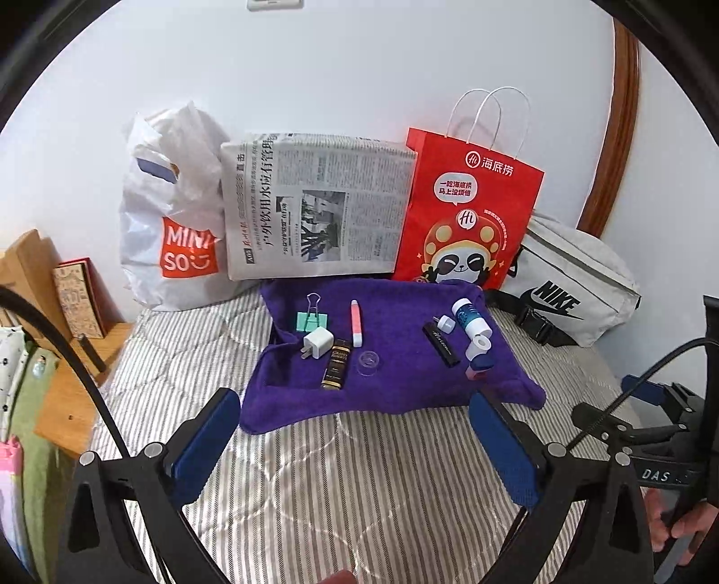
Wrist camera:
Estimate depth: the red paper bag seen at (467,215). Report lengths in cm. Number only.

39.4

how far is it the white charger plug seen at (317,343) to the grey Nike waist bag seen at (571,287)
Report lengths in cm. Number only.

45.8

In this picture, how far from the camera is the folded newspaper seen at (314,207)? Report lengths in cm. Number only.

36.3

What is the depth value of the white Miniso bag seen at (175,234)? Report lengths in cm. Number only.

29.5

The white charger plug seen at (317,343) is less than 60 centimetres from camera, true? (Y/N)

Y.

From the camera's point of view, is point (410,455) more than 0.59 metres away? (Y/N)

N.

